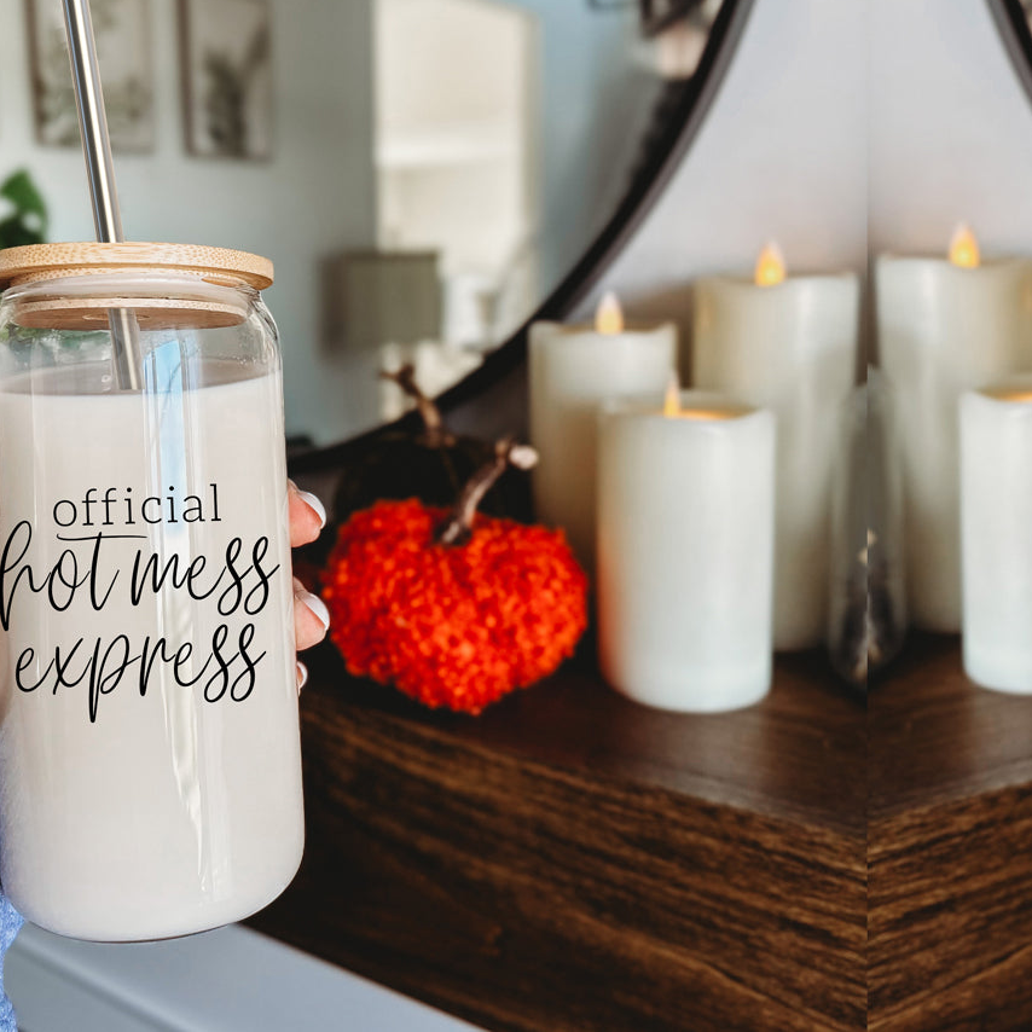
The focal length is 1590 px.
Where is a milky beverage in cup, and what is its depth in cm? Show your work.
Pixel: (138, 593)
Edge pixels: (127, 243), (154, 934)
Span in pixels = √((154 − 127)² + (934 − 243)²) = 692 px
Physical span ≈ 17.4 cm
Depth = focal length × physical span ÷ span in pixels = 1590 × 17.4 ÷ 692 = 40.0 cm
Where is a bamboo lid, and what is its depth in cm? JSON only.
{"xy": [121, 261], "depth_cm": 38.6}
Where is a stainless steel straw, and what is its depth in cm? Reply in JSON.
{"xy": [98, 156], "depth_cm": 42.8}
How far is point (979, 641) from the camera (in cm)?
53.6
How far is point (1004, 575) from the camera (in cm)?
52.3
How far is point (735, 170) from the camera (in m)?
0.621
